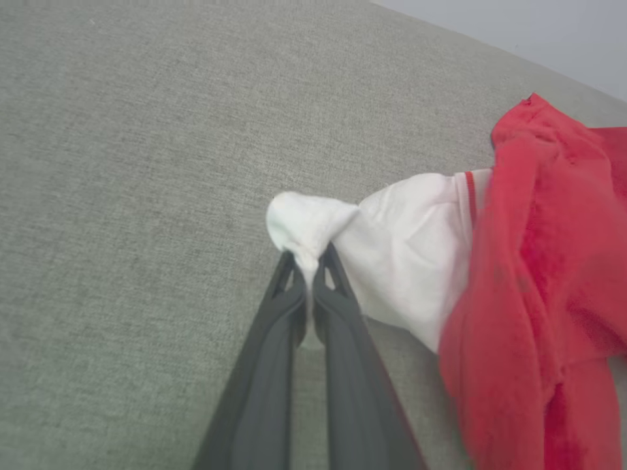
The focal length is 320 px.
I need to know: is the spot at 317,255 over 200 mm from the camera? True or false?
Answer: false
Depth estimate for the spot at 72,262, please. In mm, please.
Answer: 130 mm
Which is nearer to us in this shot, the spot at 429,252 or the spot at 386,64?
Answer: the spot at 429,252
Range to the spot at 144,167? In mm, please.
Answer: 155 mm
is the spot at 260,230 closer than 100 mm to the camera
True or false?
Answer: false
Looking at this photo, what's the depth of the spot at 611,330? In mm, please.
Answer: 136 mm
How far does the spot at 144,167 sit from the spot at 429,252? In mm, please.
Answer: 137 mm
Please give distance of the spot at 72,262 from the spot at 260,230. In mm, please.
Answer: 77 mm
